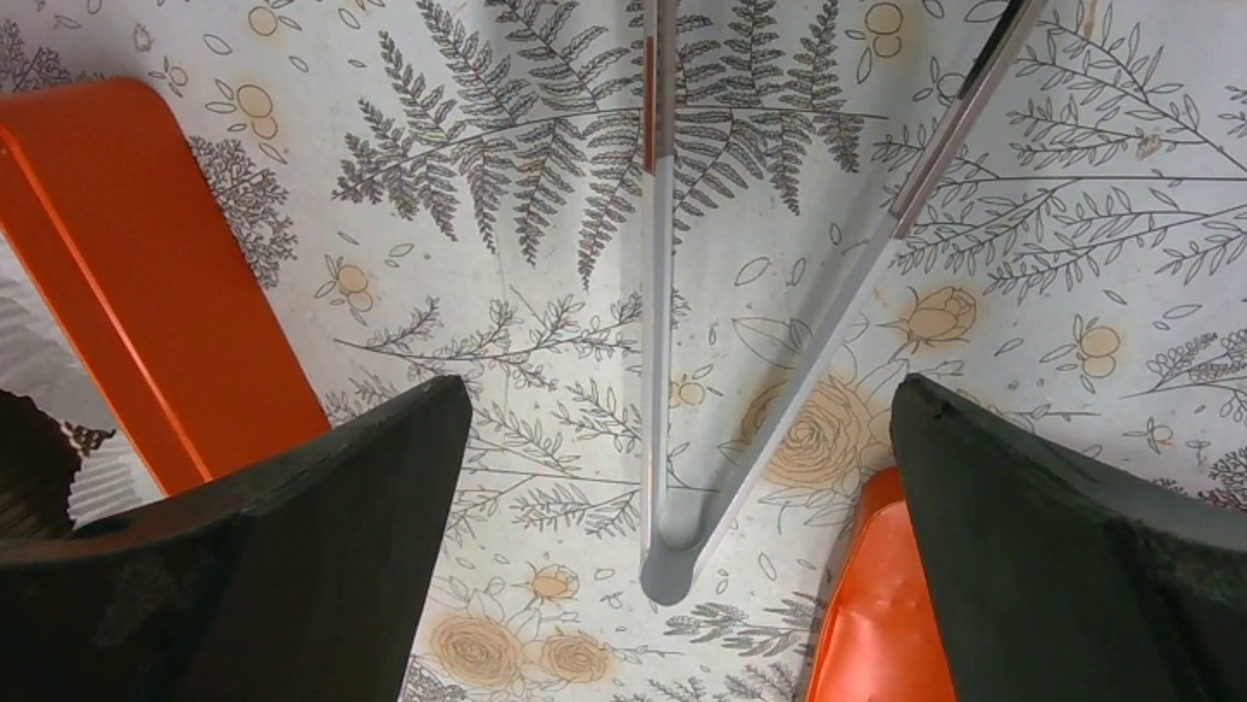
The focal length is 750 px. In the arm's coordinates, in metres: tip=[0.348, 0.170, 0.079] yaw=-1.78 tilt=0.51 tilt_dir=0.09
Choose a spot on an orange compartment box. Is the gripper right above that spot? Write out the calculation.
Orange compartment box: at (76, 159)
Going straight down, the gripper lands at: (720, 261)
Offset right in the picture: about -0.168 m
Offset up in the picture: about 0.034 m
Picture right, in the arm's axes = (cos(yaw), sin(yaw)) = (cos(-1.78), sin(-1.78)) = (-0.208, -0.978)
Picture up, in the arm's axes = (-sin(yaw), cos(yaw)) = (0.978, -0.208)
Move = offset right * picture right + offset up * picture up = -0.168 * (-0.208, -0.978) + 0.034 * (0.978, -0.208) = (0.068, 0.157) m
New position = tip + move = (0.348, 0.170) + (0.068, 0.157) = (0.416, 0.327) m
Length of the move = sqrt(0.068^2 + 0.157^2) = 0.171 m
Lined up (within 0.02 m)? 0.171 >= 0.02, so no
